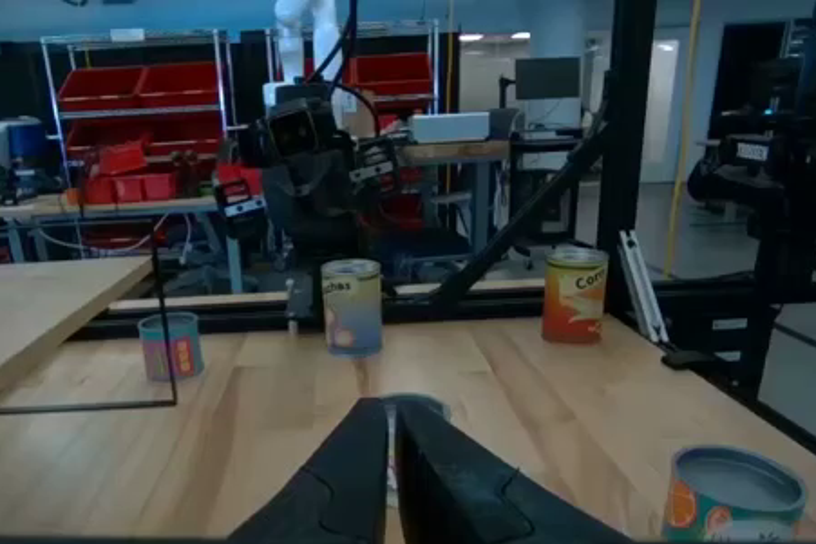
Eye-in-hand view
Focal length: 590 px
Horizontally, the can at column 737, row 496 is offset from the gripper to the right.
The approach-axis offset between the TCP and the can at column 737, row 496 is 16.9 centimetres.
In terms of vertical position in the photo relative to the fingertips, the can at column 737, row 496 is further down.
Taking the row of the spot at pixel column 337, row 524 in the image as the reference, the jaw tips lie above it.
